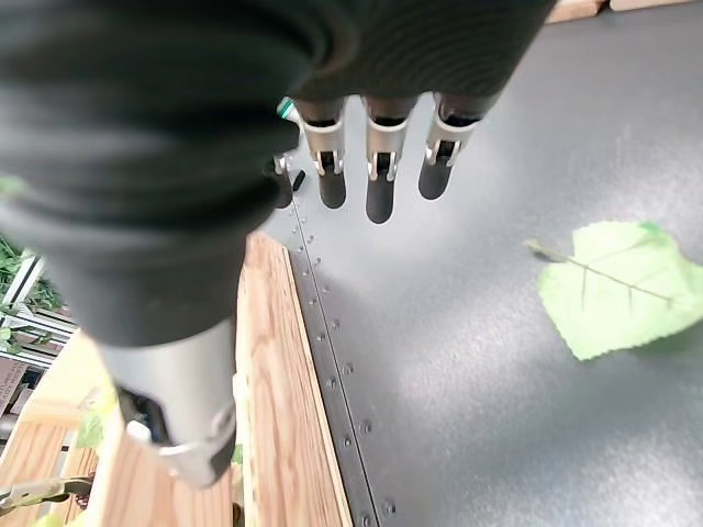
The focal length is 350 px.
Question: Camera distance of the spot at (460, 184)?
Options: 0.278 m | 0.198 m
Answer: 0.278 m

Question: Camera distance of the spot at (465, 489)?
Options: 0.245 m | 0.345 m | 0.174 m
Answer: 0.174 m

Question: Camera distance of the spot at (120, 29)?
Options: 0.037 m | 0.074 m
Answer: 0.037 m

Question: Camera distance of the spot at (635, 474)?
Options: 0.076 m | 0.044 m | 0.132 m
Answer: 0.132 m

